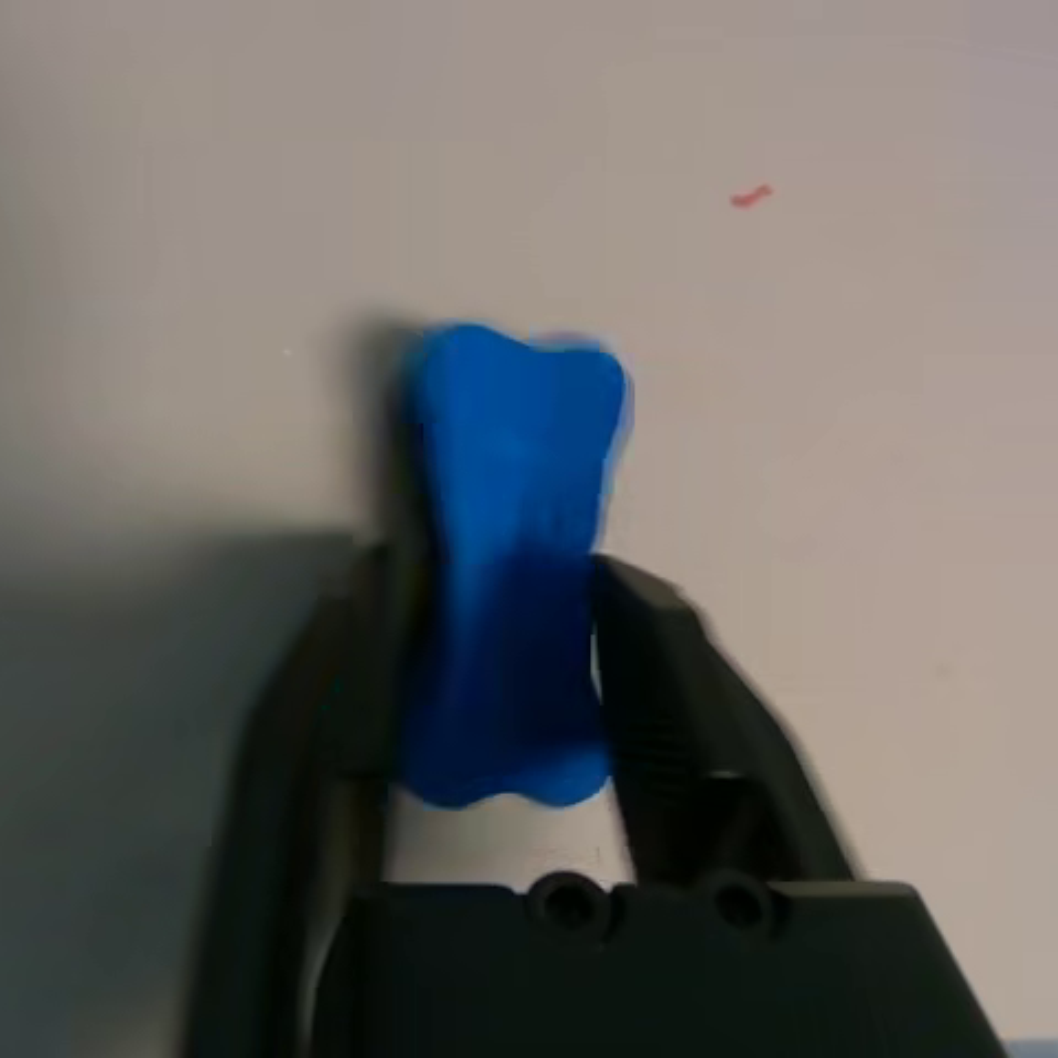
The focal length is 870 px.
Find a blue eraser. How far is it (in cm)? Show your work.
Pixel: (512, 554)
Endpoints: (486, 799), (511, 339)
Apparent size = sqrt((511 - 486)**2 + (799 - 339)**2) = 461 px
True size ~ 7.2 cm
Distance = focal length * true size / apparent size = 870 * 7.2 / 461 = 13.6 cm
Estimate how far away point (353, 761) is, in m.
0.084
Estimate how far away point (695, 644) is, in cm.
10.4
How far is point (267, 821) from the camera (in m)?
0.076
